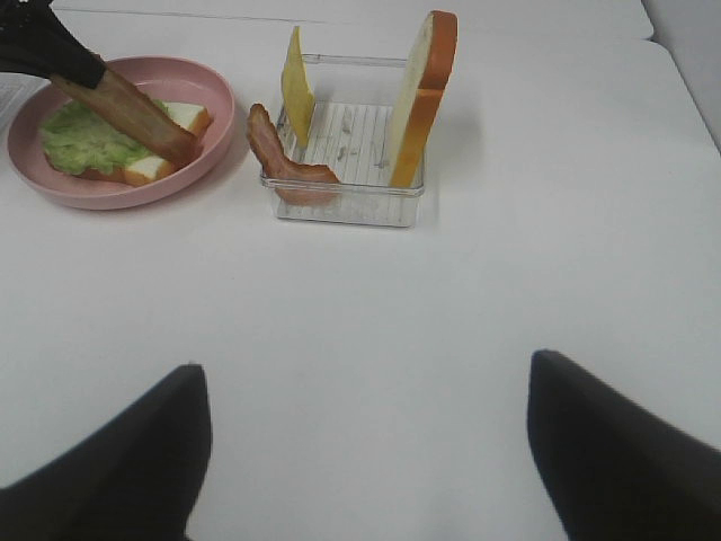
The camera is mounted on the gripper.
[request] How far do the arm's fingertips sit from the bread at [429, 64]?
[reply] ~34.1 cm.
